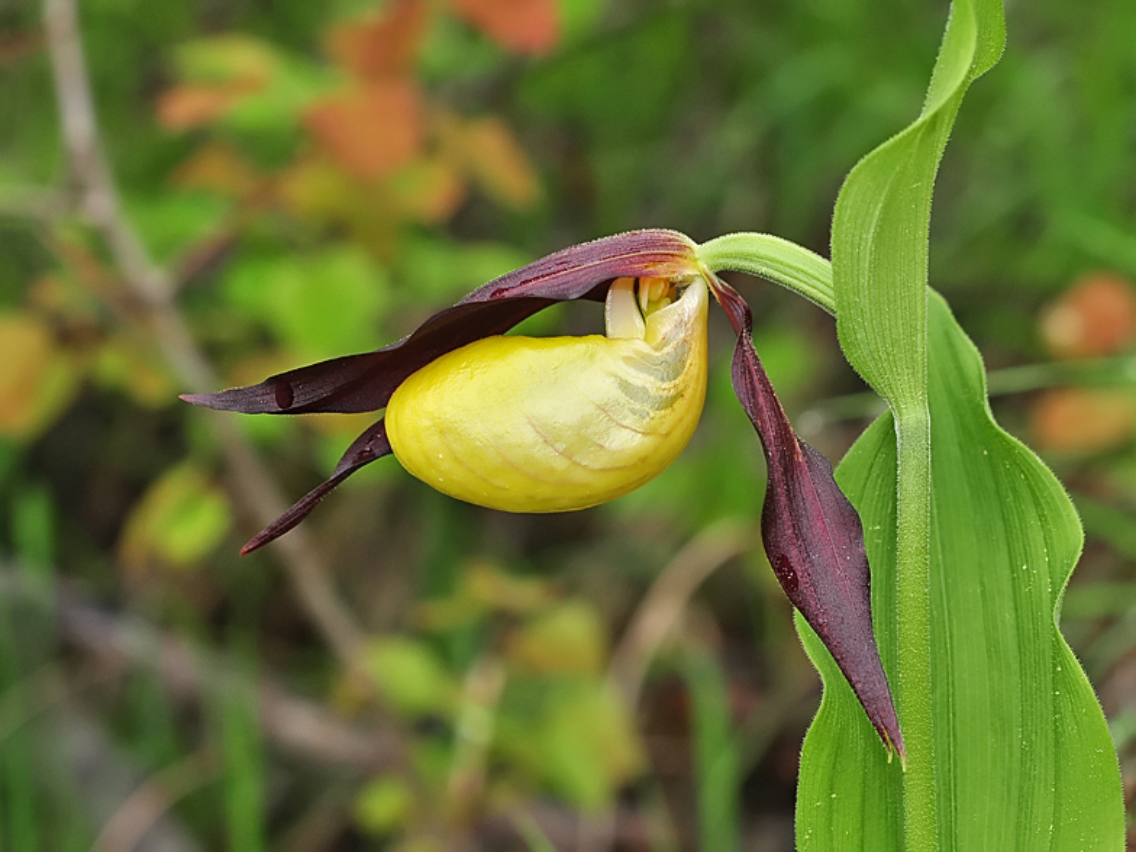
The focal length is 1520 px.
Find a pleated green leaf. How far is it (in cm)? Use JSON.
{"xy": [975, 642], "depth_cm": 16.3}
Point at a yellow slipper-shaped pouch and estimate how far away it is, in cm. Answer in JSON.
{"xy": [560, 406], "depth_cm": 15.2}
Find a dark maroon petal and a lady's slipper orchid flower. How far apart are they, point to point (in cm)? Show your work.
Dark maroon petal: pixel (464, 326), depth ≈ 15.8 cm
Lady's slipper orchid flower: pixel (589, 422), depth ≈ 15.2 cm
Difference in the image plane ≈ 1.6 cm
Depth difference = 15.8 − 15.2 = 0.6 cm
Distance = √(difference in the image plane² + depth difference²) = √(1.6² + 0.6²) = 1.7 cm
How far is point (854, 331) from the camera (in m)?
0.146
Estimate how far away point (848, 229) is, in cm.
14.1
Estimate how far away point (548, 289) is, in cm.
15.4
